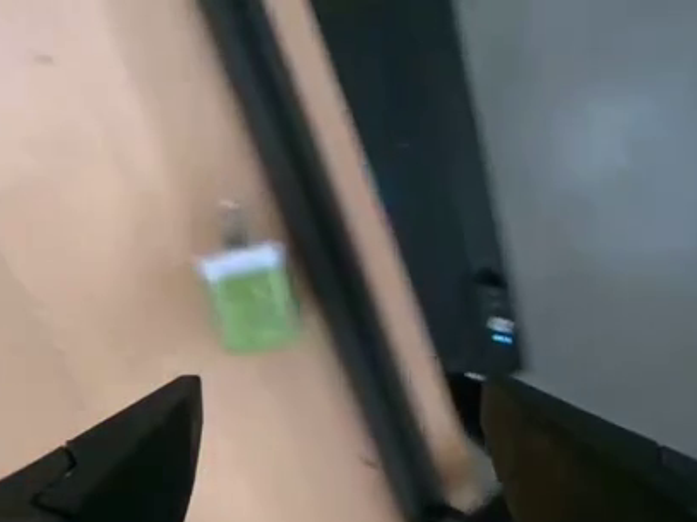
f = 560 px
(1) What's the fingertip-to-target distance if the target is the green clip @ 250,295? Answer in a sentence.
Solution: The gap is 3.5 inches.
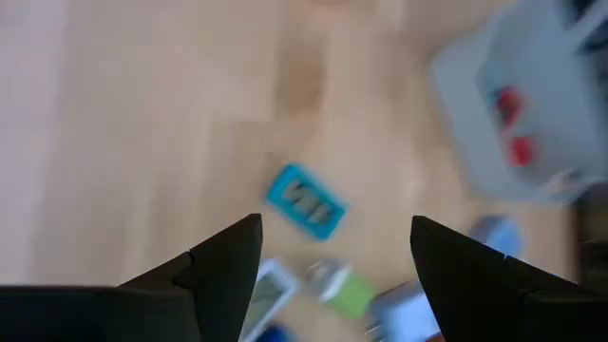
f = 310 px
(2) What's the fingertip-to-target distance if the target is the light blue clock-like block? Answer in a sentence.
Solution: The gap is 5.9 inches.
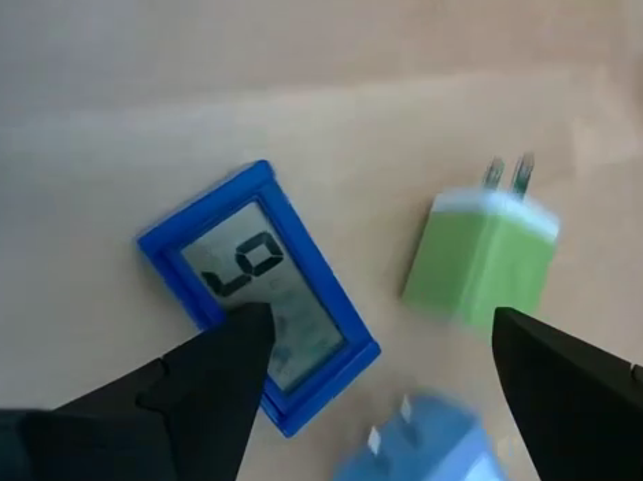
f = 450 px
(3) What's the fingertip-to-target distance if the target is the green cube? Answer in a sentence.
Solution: The gap is 1.4 inches.
